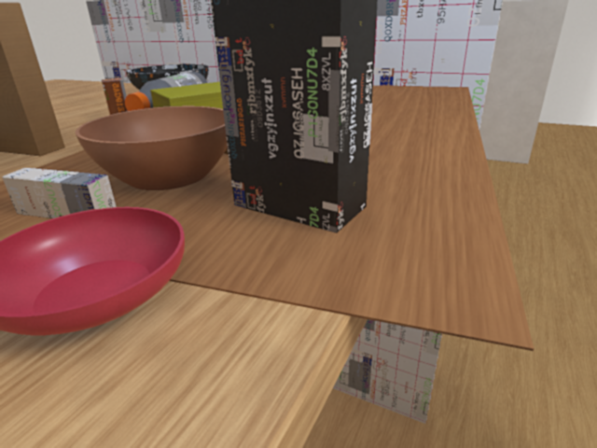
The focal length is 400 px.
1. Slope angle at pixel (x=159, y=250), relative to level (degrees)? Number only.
36
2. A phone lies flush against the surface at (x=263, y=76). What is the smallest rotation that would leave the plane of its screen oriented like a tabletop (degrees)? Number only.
90
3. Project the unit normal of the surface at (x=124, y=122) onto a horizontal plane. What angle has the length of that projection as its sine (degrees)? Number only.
75
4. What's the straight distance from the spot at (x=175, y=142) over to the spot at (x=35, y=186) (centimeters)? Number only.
9.8
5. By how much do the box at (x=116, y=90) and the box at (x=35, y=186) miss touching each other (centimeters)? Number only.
27.3
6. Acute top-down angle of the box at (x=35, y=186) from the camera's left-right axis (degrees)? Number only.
16
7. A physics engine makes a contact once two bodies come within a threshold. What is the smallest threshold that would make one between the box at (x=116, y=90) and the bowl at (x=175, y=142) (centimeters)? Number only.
19.1
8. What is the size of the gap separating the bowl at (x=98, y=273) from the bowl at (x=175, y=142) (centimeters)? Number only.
6.1
